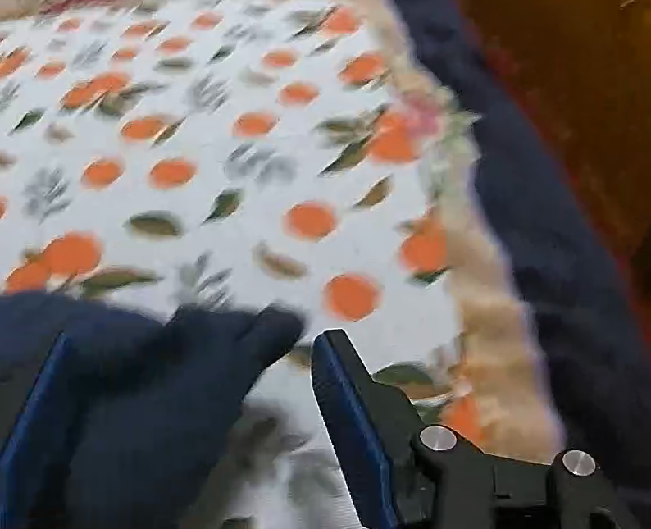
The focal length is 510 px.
From the viewpoint of this photo, the surface at (285, 74) is 26.0 centimeters away.
Along the camera's viewing axis, the surface at (361, 248) is 19.7 centimeters out.
The distance from the surface at (20, 62) to the surface at (536, 407) is 48.7 centimeters.
The range from the camera to the surface at (20, 62) is 26.1 centimeters.
Measured from the camera, the farther of the surface at (53, 6) and the surface at (536, 407) is the surface at (53, 6).
The surface at (57, 159) and the surface at (53, 6) sit about 104.7 centimeters from each other.
From the viewpoint of this photo, the surface at (269, 124) is 23.6 centimeters away.
The straight-line distance between the surface at (285, 74) and the surface at (269, 124) is 4.3 centimeters.
